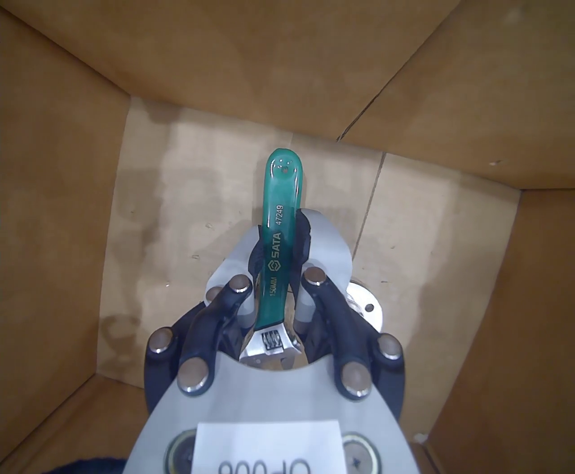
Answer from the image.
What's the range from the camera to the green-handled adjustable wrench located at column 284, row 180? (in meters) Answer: 0.126 metres
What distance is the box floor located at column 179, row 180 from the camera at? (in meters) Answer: 0.149 metres
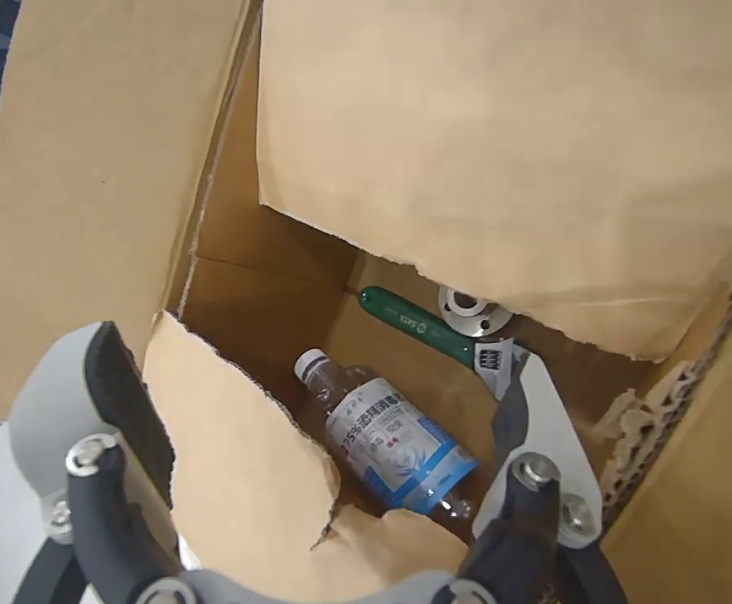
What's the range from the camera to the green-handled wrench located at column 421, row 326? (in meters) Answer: 0.312 metres
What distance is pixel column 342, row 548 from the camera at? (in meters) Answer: 0.156 metres
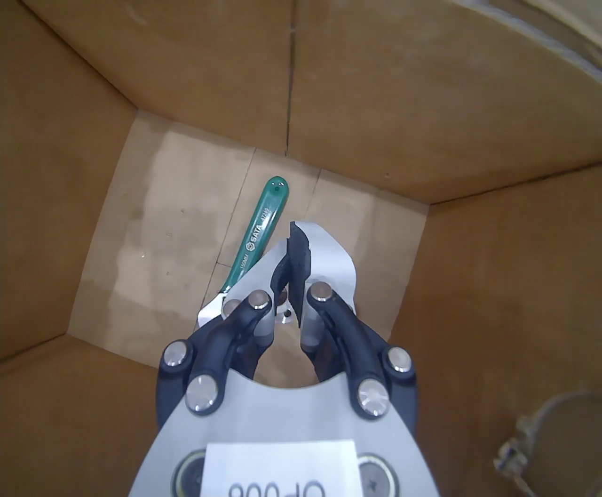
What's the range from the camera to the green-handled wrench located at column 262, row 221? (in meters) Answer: 0.191 metres
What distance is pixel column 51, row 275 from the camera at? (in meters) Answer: 0.171 metres
